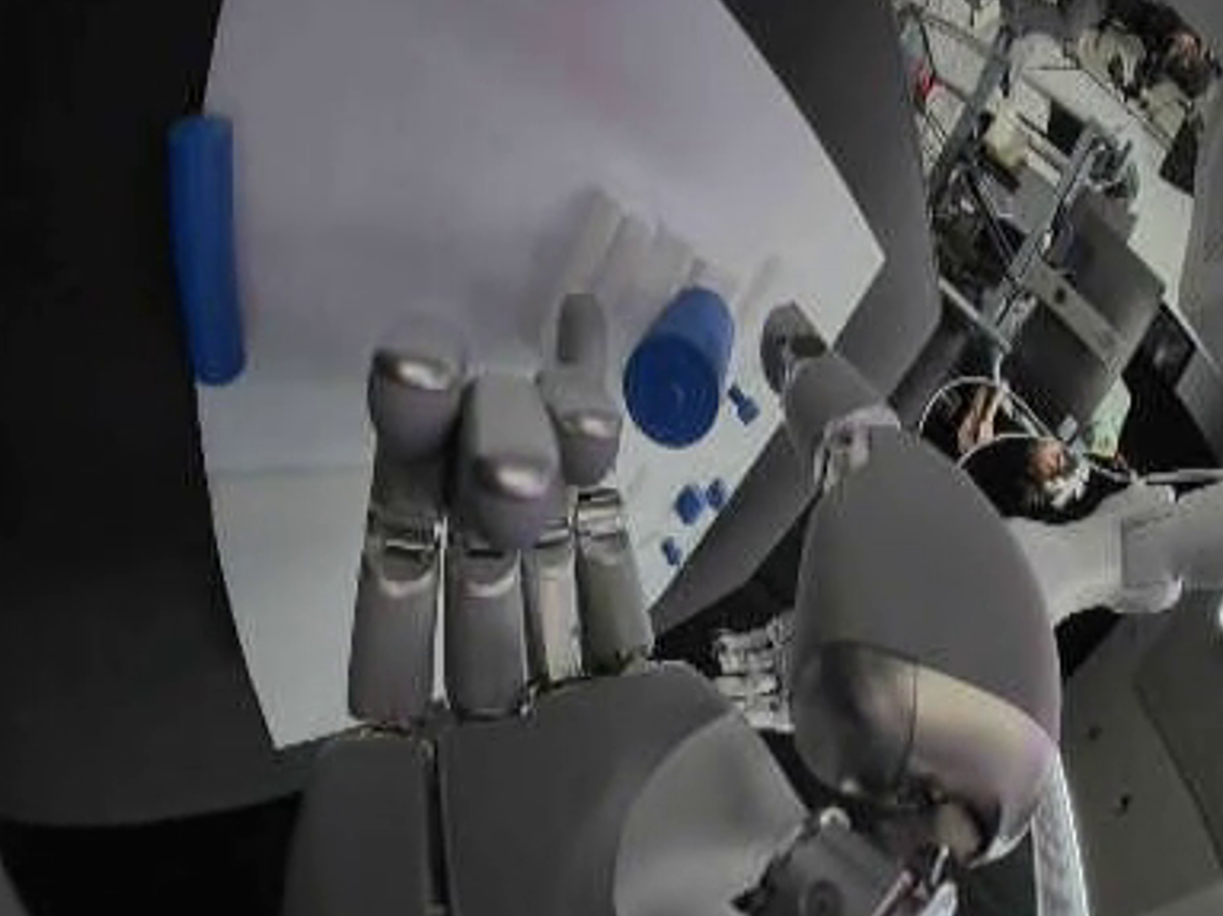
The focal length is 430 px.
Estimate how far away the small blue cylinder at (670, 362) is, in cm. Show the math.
Actual size ≈ 3.0 cm
Opposite edges: (634, 350), (725, 381)
Apparent size = sqrt((725 - 634)^2 + (381 - 350)^2) = 96 px
Depth = focal length * actual size / apparent size = 430 * 3.0 / 96 = 13.4 cm
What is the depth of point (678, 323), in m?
0.141
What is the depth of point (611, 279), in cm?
14.9
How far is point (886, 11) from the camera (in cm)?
15.9
